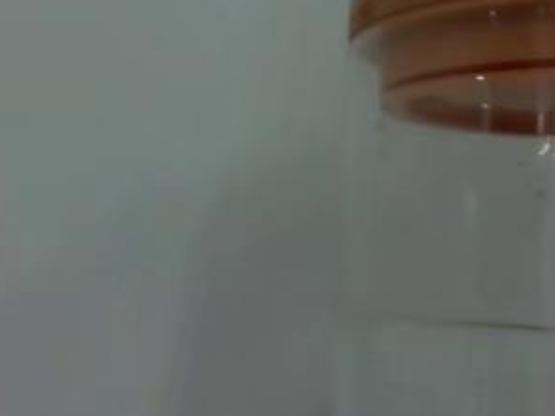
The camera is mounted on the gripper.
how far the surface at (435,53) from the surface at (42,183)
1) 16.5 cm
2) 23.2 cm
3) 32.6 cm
1) 16.5 cm
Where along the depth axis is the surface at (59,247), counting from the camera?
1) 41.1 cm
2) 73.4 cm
1) 41.1 cm
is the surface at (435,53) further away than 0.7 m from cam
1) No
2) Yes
1) No
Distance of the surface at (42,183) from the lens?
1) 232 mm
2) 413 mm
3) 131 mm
2) 413 mm
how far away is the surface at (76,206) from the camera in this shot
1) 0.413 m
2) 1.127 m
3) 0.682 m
1) 0.413 m
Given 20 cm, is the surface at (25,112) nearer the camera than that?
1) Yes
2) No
2) No
